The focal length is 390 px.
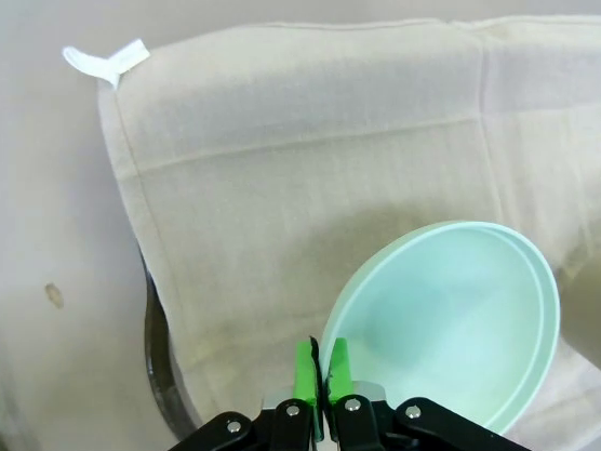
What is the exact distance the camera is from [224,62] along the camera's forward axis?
0.179 meters

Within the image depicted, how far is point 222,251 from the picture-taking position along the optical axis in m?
0.188

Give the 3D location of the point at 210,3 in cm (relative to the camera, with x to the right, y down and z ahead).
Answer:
(-4.9, -12.2, 18.9)

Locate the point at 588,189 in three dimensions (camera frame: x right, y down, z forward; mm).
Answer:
(215, -26, 237)

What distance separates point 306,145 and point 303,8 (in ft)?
0.276

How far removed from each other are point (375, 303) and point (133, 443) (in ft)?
0.567

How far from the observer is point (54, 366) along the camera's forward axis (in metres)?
0.185

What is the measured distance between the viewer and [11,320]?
17.7cm

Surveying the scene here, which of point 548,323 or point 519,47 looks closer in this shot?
point 548,323

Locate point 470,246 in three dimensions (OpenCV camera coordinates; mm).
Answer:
(71, 9, 154)

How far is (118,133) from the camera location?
0.539 ft

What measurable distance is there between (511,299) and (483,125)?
11.3 centimetres

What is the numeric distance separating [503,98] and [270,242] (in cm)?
17.2

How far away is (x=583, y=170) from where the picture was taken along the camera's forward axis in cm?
23.5

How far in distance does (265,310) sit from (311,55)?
0.438 feet

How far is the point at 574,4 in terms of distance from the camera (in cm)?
25.0

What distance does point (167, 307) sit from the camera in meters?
0.182

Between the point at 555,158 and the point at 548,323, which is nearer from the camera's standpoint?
the point at 548,323

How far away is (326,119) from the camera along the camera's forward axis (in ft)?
0.638

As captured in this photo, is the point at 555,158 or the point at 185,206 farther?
the point at 555,158

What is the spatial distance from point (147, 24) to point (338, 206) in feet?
0.472
